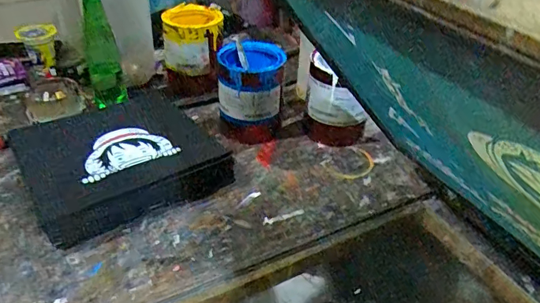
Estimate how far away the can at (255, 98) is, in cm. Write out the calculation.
Edge pixels: (251, 39), (251, 145)
Physical size ≈ 17.8 cm
Apparent size = 145 − 39 = 106 px
Focal length ≈ 460 px
Distance from the camera = focal length × physical size ÷ apparent size = 460 × 17.8 ÷ 106 = 77.2 cm
